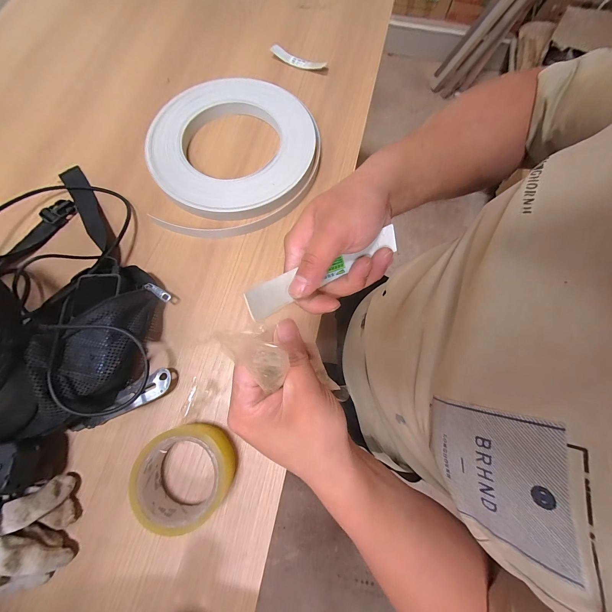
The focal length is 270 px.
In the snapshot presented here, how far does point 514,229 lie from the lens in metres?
0.184

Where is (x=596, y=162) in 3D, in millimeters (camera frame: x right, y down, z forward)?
(174, -86, 164)

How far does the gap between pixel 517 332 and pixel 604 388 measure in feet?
0.147

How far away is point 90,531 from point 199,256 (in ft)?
1.176

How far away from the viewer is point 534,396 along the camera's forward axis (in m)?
0.145

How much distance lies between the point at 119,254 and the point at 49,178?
0.692ft

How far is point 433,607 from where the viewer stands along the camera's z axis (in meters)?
0.205

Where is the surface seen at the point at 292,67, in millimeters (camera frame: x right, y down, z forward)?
(-25, -458, 526)

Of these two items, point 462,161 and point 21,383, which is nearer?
point 462,161

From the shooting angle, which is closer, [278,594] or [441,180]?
[441,180]

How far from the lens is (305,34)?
0.570 meters

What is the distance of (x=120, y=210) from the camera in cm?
42.7

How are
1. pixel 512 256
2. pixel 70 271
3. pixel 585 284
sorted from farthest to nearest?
pixel 70 271 > pixel 512 256 > pixel 585 284

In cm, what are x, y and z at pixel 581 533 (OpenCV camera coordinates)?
(12.2, 10.0, 12.1)

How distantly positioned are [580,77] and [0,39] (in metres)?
0.944

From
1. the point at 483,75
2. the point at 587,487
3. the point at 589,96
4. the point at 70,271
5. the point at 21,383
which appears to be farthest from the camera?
the point at 483,75

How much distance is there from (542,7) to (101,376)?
253.3 cm

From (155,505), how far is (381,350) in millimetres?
297

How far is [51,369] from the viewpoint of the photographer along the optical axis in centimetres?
29.8

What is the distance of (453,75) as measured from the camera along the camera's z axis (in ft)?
5.232

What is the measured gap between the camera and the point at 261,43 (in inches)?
22.62

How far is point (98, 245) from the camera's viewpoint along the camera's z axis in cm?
41.3

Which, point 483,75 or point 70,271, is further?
point 483,75
